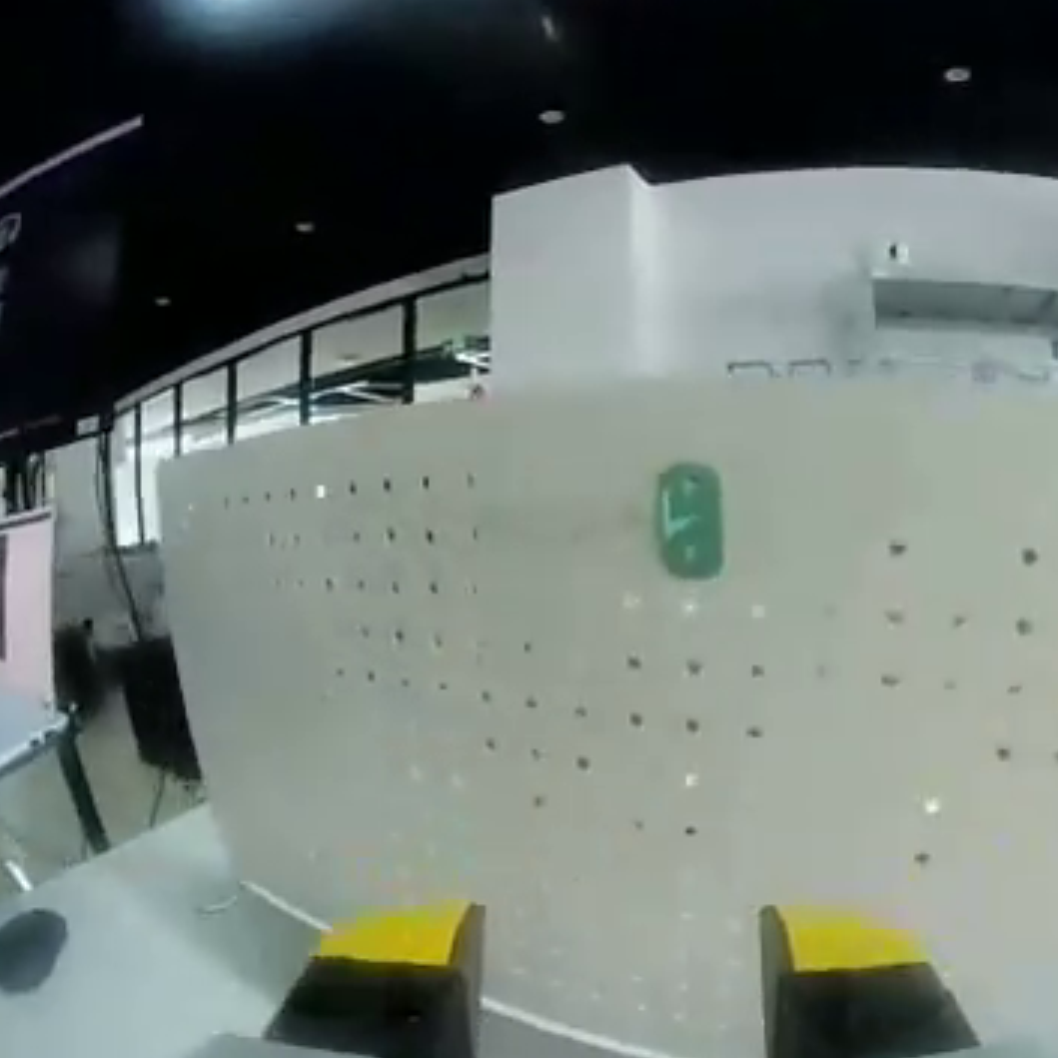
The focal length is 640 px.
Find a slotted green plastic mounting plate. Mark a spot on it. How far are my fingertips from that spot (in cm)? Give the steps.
Where the fingertips would meet: at (666, 868), depth ≈ 12.8 cm
Slotted green plastic mounting plate: at (687, 511), depth ≈ 24.4 cm
Ahead = object depth - fingertip depth = 24.4 - 12.8 = 11.6 cm
Right of the fingertips ≈ 1.7 cm
Down from the fingertips ≈ -9.3 cm
Distance = √(ahead² + right² + down²) = √(11.6² + 1.7² + (-9.3)²) = 15.0 cm
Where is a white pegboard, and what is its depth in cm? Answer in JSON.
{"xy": [981, 696], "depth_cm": 21.2}
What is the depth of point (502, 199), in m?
2.666
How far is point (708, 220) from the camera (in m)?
2.532
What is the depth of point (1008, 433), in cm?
19.1
